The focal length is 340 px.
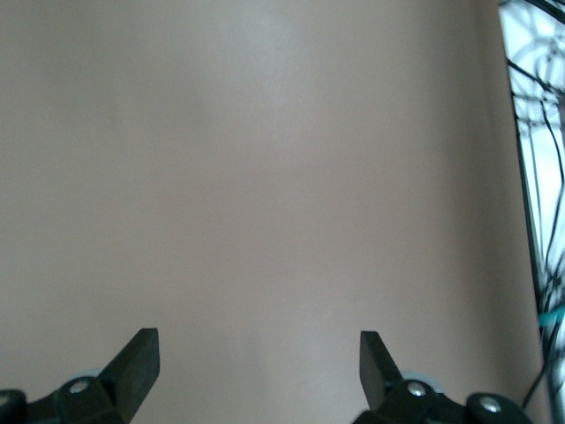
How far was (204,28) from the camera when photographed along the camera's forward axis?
0.418 metres

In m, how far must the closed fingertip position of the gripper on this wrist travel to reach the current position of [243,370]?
0.316

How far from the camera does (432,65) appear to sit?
45.0cm

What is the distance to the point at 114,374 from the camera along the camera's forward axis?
11.4 centimetres

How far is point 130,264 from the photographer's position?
16.53 inches

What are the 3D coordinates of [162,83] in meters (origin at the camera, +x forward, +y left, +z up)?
(0.416, 0.149, 0.159)

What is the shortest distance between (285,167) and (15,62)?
338 mm

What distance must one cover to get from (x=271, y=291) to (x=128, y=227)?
195 millimetres

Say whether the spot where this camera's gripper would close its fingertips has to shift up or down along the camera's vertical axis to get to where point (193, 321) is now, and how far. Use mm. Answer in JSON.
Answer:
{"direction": "down", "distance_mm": 78}

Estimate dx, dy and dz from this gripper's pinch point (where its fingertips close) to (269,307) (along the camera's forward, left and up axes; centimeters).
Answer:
(27.9, 0.9, -6.3)

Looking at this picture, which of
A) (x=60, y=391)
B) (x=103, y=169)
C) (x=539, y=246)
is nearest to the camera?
(x=60, y=391)

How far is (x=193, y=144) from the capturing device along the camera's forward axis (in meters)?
0.423

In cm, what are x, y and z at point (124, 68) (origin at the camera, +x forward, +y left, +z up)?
(40.9, 19.4, 17.5)

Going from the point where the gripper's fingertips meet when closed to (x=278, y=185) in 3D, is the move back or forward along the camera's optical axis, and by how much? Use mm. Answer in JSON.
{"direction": "forward", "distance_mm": 274}

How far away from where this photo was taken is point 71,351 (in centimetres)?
41.5

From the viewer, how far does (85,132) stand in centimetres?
40.8

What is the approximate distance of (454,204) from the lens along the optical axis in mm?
462

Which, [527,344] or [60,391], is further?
[527,344]

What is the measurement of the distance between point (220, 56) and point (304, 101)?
4.62 inches

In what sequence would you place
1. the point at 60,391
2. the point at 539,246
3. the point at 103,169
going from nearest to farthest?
the point at 60,391
the point at 103,169
the point at 539,246

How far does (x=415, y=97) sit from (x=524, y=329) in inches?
13.82

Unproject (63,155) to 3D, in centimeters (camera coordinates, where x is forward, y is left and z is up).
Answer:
(40.6, 26.5, 7.0)

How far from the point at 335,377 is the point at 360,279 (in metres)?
0.136

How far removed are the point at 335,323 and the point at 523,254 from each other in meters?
0.271

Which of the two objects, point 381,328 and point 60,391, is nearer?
point 60,391

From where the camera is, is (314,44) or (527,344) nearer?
(314,44)

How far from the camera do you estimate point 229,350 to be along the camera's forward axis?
43.8 centimetres
